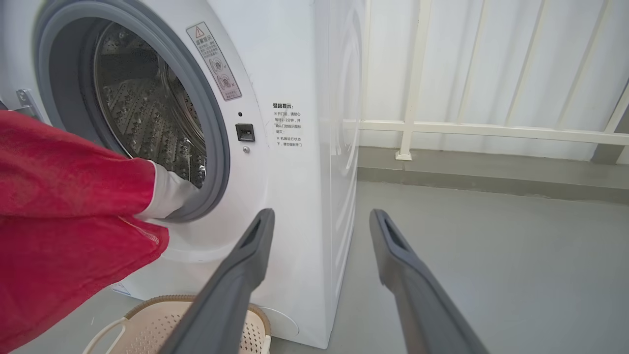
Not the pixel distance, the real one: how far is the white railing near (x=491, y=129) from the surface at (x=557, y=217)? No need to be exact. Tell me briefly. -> Estimated: 44 centimeters.
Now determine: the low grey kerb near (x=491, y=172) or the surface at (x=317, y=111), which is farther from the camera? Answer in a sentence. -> The low grey kerb near (x=491, y=172) is more distant.
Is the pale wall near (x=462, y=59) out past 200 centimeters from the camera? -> no
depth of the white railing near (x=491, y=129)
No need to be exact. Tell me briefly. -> About 105 centimeters from the camera.
